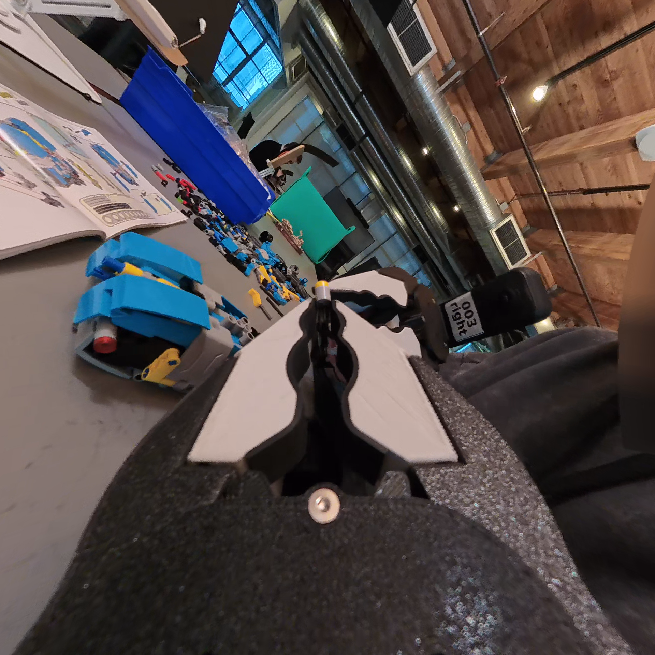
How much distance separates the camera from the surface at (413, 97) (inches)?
It's about 124.6 inches away.

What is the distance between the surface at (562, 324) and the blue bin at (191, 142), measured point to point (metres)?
Roughly 5.627 metres in a straight line.

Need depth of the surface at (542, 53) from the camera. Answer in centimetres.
253.8 centimetres from the camera.

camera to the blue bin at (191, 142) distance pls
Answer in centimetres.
About 50.4 centimetres.

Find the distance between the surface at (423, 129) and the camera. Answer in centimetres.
About 340.4 centimetres.

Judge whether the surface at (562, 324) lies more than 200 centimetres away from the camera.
Yes.

